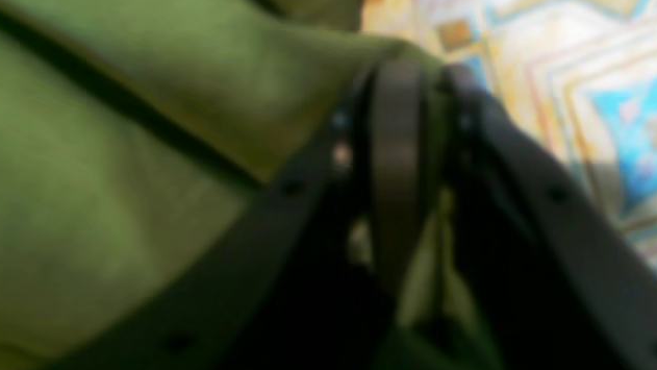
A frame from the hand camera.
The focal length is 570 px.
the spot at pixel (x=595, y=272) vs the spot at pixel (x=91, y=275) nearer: The spot at pixel (x=595, y=272).
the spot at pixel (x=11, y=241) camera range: 135 mm.
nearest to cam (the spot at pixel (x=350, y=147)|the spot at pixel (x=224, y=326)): The spot at pixel (x=224, y=326).
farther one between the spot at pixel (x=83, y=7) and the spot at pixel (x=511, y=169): The spot at pixel (x=83, y=7).
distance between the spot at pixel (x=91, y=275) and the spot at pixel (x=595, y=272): 106 mm.
